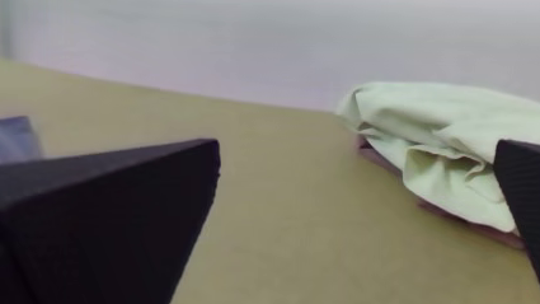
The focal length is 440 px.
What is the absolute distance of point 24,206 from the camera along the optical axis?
2.09 inches

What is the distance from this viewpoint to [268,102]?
0.685 metres

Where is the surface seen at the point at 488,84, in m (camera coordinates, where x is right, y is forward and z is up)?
(0.321, 0.583, 0.091)

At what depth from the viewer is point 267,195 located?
0.392 m

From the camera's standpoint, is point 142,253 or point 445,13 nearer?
point 142,253

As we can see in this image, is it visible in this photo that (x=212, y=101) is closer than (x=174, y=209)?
No

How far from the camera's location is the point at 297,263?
0.307m

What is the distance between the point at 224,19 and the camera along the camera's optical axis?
653mm

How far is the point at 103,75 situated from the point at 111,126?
0.293 meters

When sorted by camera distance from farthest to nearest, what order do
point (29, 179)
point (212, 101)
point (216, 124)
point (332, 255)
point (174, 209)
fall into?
point (212, 101)
point (216, 124)
point (332, 255)
point (174, 209)
point (29, 179)

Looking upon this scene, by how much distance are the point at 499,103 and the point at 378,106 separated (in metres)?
0.117

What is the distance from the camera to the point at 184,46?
27.13 inches

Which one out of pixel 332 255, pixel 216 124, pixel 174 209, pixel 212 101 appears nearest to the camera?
pixel 174 209

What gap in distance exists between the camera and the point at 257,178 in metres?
0.416

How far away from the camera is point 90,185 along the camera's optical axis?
65 millimetres

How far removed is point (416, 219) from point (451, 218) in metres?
0.031

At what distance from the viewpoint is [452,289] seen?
27.0cm

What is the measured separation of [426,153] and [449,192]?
1.75 inches

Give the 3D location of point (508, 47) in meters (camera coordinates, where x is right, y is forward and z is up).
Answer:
(0.345, 0.553, 0.141)

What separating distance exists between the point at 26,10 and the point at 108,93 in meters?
0.362

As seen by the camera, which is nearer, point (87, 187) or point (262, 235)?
point (87, 187)

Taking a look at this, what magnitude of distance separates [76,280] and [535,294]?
0.289 metres

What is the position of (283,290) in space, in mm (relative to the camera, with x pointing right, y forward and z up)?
(6, 281, -93)
